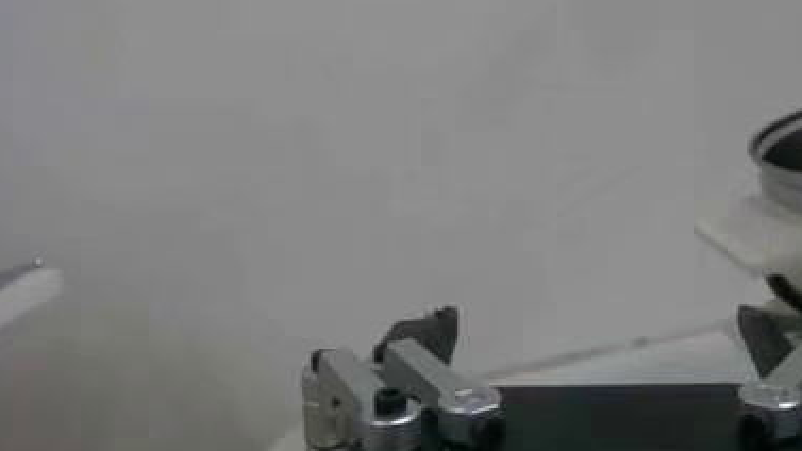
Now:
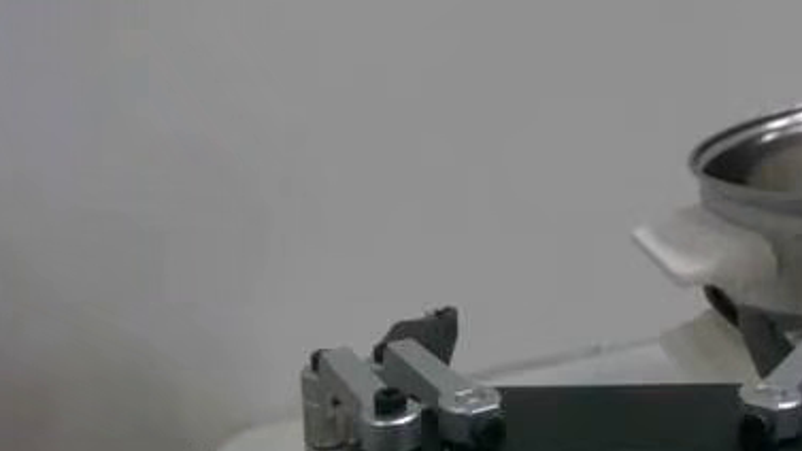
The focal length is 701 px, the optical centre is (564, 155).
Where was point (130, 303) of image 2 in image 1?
[192, 297]
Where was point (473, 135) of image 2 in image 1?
[521, 128]
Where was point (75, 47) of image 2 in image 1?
[136, 50]
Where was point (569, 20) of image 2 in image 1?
[615, 12]
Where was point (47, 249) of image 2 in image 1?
[113, 246]
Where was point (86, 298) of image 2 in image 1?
[150, 293]
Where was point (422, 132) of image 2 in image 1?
[471, 127]
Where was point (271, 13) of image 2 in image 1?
[322, 13]
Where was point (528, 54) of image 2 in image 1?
[575, 47]
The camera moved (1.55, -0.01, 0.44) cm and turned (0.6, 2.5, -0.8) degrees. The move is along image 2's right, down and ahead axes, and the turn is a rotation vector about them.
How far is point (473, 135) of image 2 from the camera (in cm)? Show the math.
Same point in image 1: (521, 128)
Lens distortion: small
With the camera's turn undone = (521, 128) rotated by (-0.6, -2.5, 0.8) degrees = (491, 134)
Shift in x = 491 - 473 = 18 px
Pixels from centre = 491 - 564 = -73 px
Depth = (focal length * move right - pixels from centre * move ahead) / shift = (701 * 1.55 - (-73) * 0.44) / 18 = (1086.55 - (-32.12)) / 18 = 1118.67 / 18 = 62.1 cm
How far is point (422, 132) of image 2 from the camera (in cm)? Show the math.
Same point in image 1: (471, 127)
Lens distortion: small
With the camera's turn undone = (471, 127) rotated by (-0.6, -2.5, 0.8) degrees = (440, 133)
Shift in x = 440 - 422 = 18 px
Pixels from centre = 440 - 564 = -124 px
Depth = (focal length * move right - pixels from centre * move ahead) / shift = (701 * 1.55 - (-124) * 0.44) / 18 = (1086.55 - (-54.56)) / 18 = 1141.11 / 18 = 63.4 cm
